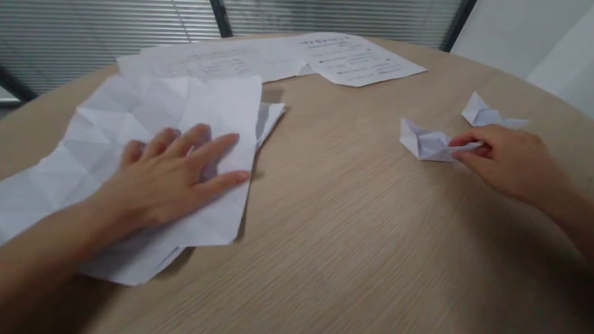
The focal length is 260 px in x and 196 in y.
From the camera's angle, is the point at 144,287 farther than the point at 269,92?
No

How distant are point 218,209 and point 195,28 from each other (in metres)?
1.23

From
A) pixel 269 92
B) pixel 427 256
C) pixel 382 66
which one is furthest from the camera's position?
pixel 382 66

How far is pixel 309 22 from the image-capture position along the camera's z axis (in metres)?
1.17

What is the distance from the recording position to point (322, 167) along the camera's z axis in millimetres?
313

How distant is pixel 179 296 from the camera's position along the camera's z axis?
0.770 feet

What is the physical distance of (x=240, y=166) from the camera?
0.31 meters

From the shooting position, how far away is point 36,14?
1043 millimetres

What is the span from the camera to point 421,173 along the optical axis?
29.9 cm

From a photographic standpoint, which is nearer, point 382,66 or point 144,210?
point 144,210

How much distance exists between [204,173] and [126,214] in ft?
0.28

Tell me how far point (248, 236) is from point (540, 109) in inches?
19.33

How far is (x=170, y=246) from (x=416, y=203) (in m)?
0.23

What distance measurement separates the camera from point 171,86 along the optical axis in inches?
15.06

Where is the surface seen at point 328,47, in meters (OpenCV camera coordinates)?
(0.067, -0.345, 0.529)

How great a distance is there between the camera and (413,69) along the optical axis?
0.46 meters

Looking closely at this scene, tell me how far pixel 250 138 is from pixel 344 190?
5.65 inches

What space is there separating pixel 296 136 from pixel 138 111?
20.2 cm

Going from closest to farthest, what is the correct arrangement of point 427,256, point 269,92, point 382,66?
point 427,256 → point 269,92 → point 382,66

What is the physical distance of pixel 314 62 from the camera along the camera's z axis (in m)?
0.48

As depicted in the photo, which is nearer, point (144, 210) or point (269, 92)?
point (144, 210)

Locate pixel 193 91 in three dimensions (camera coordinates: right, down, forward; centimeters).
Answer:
(-14.1, -14.0, 37.4)

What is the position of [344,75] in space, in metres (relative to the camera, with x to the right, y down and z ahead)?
(0.087, -0.219, 0.445)
